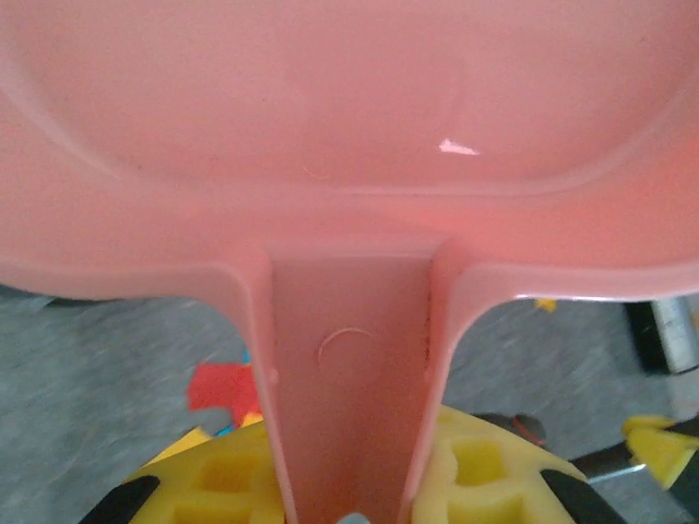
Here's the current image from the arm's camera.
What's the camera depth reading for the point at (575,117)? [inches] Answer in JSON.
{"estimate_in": 3.0}
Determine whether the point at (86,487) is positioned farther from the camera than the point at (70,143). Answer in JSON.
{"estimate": true}
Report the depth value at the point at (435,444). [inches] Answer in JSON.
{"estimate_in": 2.7}
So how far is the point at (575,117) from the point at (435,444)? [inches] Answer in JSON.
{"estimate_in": 2.4}
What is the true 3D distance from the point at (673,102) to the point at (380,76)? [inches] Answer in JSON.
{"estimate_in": 1.9}
